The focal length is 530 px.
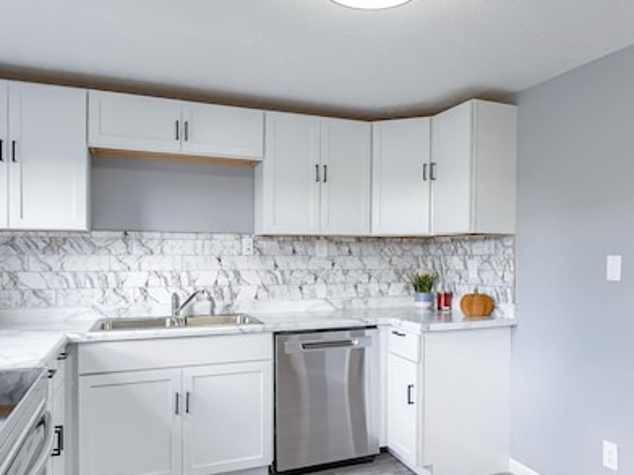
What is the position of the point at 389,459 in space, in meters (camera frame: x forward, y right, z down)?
(3.24, 0.47, 1.41)

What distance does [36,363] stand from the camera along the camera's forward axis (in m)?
1.96

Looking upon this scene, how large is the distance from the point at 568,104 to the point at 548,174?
0.37m

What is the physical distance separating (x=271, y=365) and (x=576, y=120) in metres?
2.11

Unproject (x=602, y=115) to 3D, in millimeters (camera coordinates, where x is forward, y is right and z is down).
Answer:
(2484, 1400, -596)

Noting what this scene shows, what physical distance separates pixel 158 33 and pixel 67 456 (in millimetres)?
2045

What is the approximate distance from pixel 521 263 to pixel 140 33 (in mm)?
2300

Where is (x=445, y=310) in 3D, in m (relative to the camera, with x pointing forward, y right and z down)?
(3.50, 0.88, 0.50)

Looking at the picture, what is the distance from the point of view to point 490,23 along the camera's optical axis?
2218mm

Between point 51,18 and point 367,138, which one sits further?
point 367,138

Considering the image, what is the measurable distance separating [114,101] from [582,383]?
292 centimetres

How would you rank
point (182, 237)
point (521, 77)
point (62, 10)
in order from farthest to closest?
point (182, 237) → point (521, 77) → point (62, 10)

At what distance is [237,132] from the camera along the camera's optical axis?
3286mm

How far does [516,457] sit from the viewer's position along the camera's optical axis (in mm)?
2962

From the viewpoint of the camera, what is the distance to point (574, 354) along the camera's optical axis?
2.58m

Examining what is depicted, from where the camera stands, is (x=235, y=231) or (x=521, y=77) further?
(x=235, y=231)

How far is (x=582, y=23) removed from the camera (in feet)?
7.12

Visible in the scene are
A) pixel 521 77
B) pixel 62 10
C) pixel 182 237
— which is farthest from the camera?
pixel 182 237

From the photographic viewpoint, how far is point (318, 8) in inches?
85.5

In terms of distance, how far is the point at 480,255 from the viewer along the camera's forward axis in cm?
344

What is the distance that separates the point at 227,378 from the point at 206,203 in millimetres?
1173

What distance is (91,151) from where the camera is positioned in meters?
3.23
